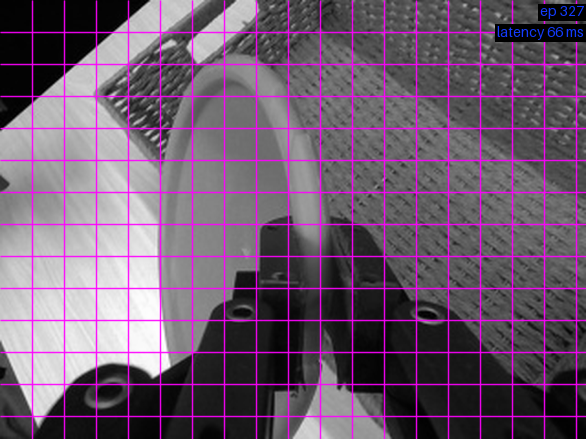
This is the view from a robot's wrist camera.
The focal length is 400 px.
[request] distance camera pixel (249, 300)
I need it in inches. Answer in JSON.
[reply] {"estimate_in": 2.8}
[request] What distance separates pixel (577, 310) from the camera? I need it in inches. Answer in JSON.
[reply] {"estimate_in": 11.7}
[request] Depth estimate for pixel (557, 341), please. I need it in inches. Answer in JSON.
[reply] {"estimate_in": 11.5}
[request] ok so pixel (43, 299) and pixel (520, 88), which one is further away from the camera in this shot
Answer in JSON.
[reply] {"estimate": "pixel (43, 299)"}
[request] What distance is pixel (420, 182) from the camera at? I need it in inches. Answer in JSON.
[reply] {"estimate_in": 14.0}
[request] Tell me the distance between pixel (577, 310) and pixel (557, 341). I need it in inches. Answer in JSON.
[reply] {"estimate_in": 1.1}
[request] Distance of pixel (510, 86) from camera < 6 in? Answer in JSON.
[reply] {"estimate": false}
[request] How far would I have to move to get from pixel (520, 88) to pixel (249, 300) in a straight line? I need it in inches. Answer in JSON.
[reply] {"estimate_in": 13.2}
